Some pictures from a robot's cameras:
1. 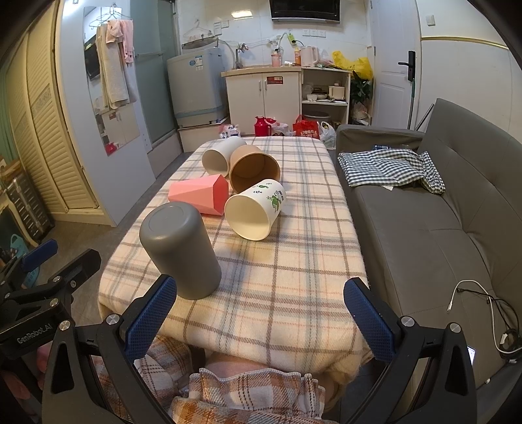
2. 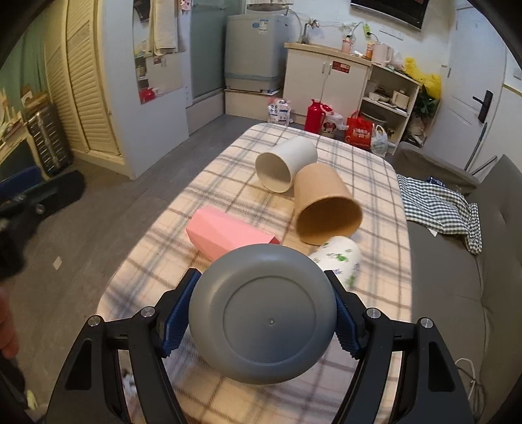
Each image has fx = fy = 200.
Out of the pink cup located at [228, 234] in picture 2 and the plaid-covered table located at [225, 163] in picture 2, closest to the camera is the pink cup.
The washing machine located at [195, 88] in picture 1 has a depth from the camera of 1518 mm.
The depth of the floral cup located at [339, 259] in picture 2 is 185 mm.
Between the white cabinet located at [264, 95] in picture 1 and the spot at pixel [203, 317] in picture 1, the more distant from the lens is the white cabinet located at [264, 95] in picture 1.
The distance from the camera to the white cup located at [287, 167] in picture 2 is 279 mm.
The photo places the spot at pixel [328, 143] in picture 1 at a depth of 1739 mm.
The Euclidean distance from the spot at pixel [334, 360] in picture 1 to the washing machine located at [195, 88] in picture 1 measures 2057 mm.
